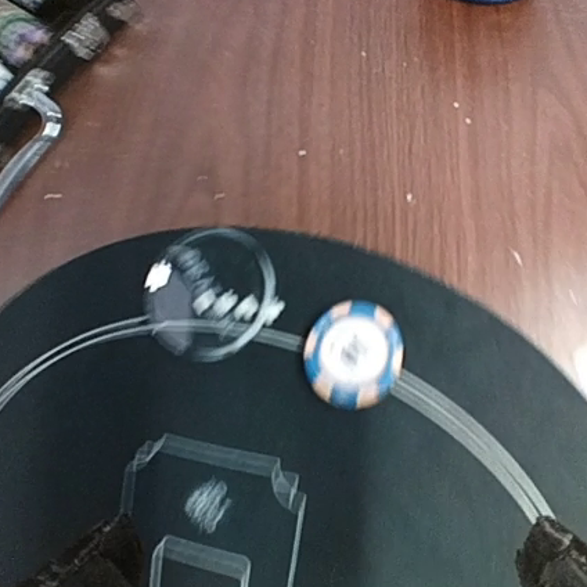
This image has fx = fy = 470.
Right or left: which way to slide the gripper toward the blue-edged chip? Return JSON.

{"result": "right"}

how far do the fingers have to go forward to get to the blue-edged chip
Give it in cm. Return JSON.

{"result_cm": 10.8}

